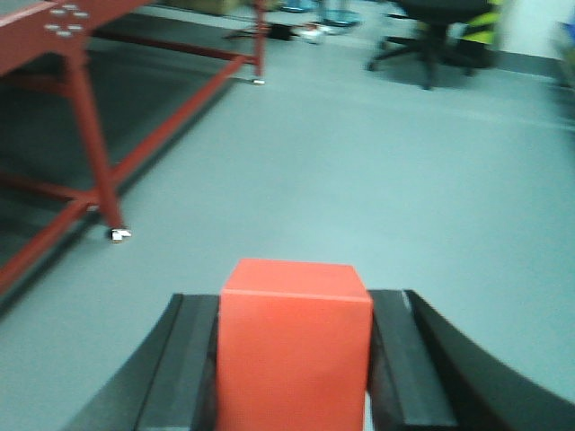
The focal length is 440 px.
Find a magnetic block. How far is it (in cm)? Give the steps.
Position in the image: (294, 331)
Endpoints: (217, 344), (368, 352)
Apparent size = sqrt((368 - 217)^2 + (352 - 344)^2) = 151 px
True size: about 3.3 cm
Depth = focal length * true size / apparent size = 440 * 3.3 / 151 = 9.6 cm
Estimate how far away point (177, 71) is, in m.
2.632
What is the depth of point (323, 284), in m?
0.103
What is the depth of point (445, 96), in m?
2.465
